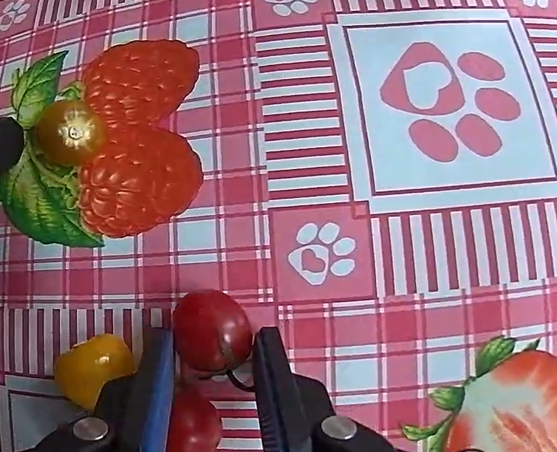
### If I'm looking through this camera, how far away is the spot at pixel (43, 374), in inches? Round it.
5 in

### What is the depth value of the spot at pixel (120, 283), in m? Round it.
0.14 m

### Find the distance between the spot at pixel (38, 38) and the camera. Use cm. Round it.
16 cm

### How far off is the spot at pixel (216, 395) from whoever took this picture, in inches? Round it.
5 in

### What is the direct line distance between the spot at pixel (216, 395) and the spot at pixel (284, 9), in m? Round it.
0.13 m

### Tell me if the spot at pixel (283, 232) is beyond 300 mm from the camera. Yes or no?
No

